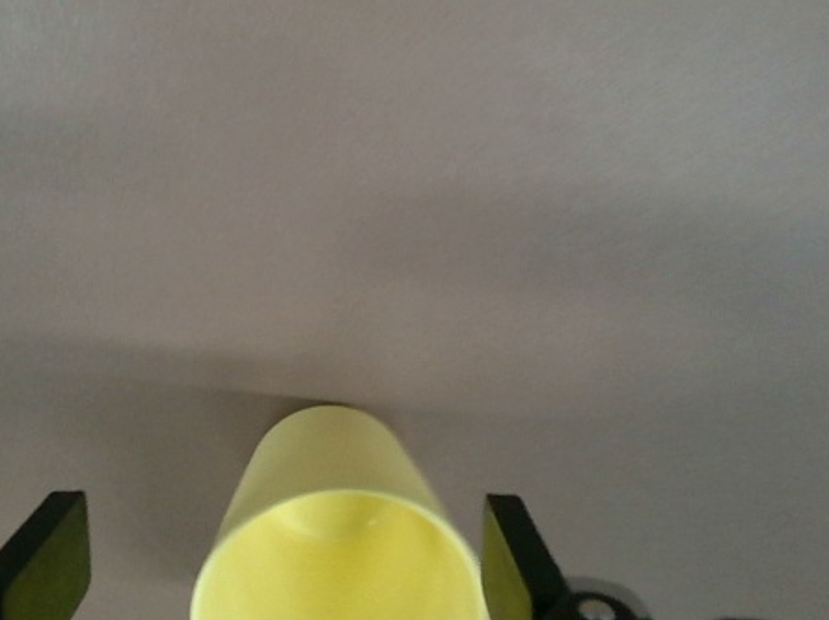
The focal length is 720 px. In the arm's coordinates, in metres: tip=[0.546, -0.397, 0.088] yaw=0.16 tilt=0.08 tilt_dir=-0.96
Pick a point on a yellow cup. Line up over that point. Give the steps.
Yellow cup: at (345, 596)
Where the gripper would land: (287, 487)
Offset right in the picture ~ 0.016 m
Offset up in the picture ~ -0.056 m
Picture right, in the arm's axes = (cos(yaw), sin(yaw)) = (cos(0.16), sin(0.16)) = (0.987, 0.159)
Picture up, in the arm's axes = (-sin(yaw), cos(yaw)) = (-0.159, 0.987)
Move = offset right * picture right + offset up * picture up = 0.016 * (0.987, 0.159) + (-0.056) * (-0.159, 0.987) = (0.025, -0.053) m
New position = tip + move = (0.546, -0.397) + (0.025, -0.053) = (0.571, -0.450) m
Length of the move = sqrt(0.025**2 + (-0.053)**2) = 0.059 m
Already lined up (within 0.02 m)? 0.059 >= 0.02, so no
